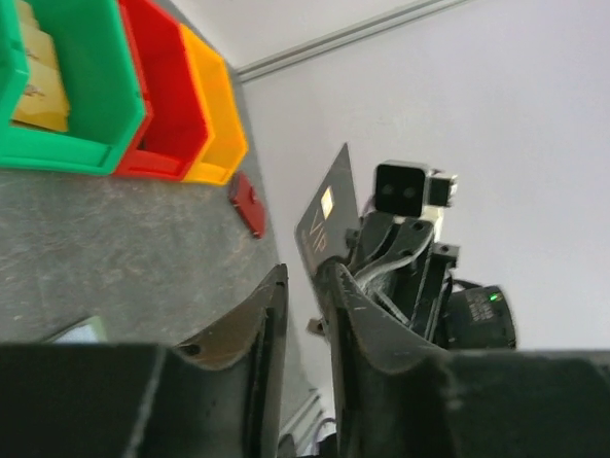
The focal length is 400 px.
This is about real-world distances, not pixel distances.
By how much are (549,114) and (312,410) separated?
2.412 feet

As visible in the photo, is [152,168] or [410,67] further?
[410,67]

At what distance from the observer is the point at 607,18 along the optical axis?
74.6 cm

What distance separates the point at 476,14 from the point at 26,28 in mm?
814

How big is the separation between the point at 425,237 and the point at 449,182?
0.063 m

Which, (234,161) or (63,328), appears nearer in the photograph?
(63,328)

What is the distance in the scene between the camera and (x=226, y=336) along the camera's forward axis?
0.084 m

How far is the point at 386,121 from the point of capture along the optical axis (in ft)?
2.784

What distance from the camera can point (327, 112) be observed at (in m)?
0.884

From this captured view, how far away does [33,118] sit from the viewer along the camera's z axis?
0.311 metres

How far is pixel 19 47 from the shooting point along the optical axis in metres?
0.238

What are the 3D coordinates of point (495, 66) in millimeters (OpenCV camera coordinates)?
(385, -329, 798)

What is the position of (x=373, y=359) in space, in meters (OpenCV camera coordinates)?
(0.011, 0.021, 0.066)

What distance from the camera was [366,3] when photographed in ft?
2.653

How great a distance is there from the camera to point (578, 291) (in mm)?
716

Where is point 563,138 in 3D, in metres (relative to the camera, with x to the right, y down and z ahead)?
(0.492, -0.173, 0.749)

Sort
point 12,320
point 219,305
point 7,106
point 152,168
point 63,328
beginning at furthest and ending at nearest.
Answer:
point 219,305
point 152,168
point 63,328
point 12,320
point 7,106

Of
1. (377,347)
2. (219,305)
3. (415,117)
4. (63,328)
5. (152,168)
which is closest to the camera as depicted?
(377,347)

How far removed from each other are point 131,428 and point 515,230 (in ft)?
2.743

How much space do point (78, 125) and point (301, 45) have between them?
0.660 meters

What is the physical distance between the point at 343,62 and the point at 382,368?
0.922 metres

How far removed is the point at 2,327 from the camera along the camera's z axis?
26.6 centimetres

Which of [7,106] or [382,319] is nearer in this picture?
[382,319]
